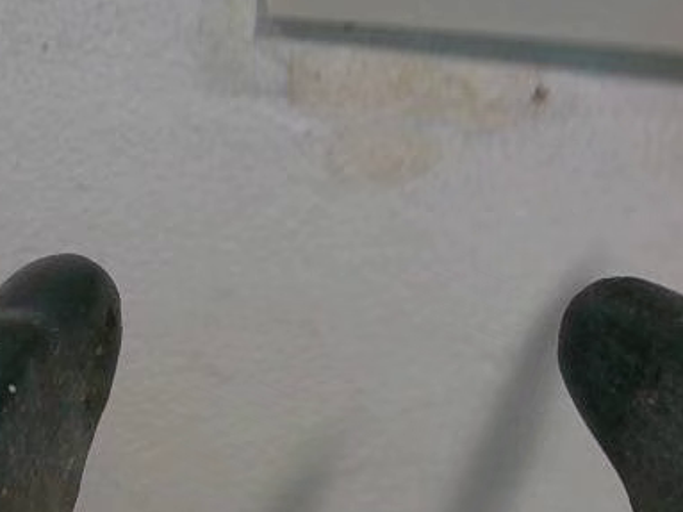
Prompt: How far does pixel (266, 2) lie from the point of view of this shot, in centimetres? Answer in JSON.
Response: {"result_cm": 22.2}

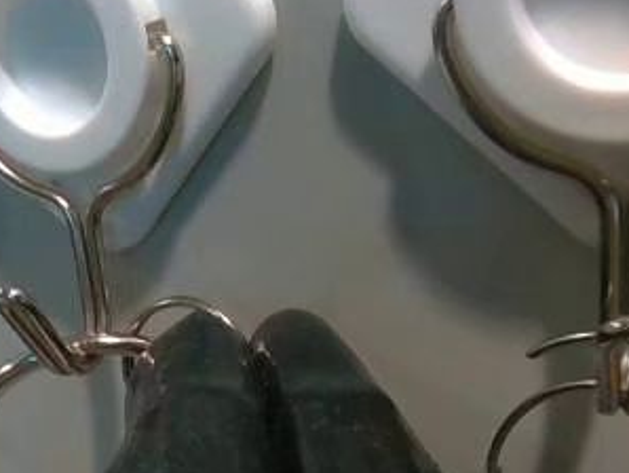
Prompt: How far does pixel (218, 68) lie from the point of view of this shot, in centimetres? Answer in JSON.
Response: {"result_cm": 9.8}

